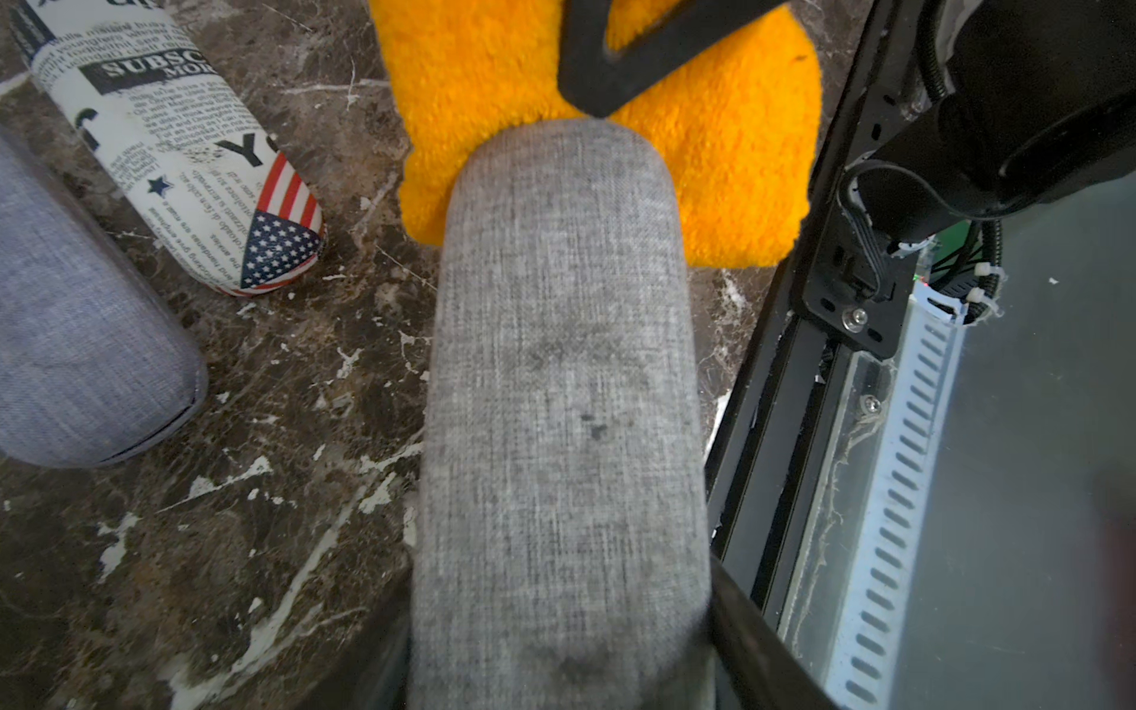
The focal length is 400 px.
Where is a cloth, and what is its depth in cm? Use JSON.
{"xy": [562, 563], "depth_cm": 7.1}
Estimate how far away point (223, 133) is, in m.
0.175
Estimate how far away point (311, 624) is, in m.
0.168
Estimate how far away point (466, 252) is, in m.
0.090
